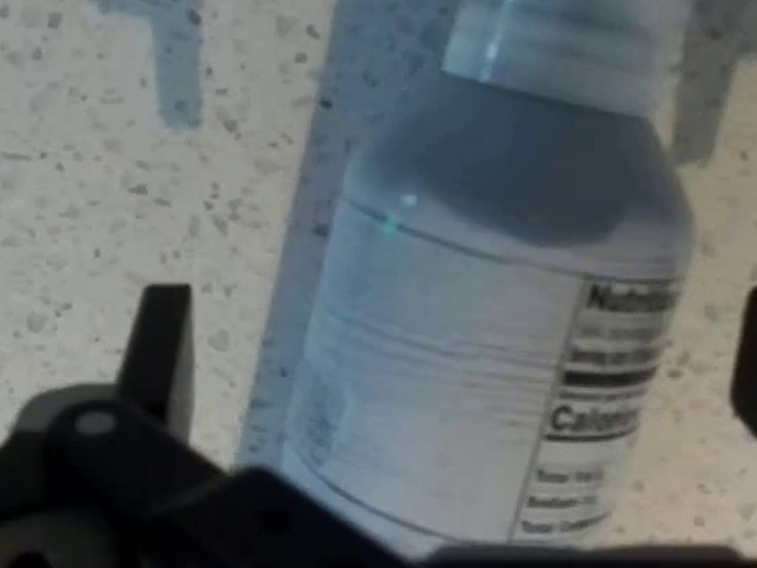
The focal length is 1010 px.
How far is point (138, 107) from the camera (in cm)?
19.8
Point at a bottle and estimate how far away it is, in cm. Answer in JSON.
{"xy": [511, 227], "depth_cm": 14.8}
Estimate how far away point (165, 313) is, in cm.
14.2
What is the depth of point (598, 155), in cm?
15.2
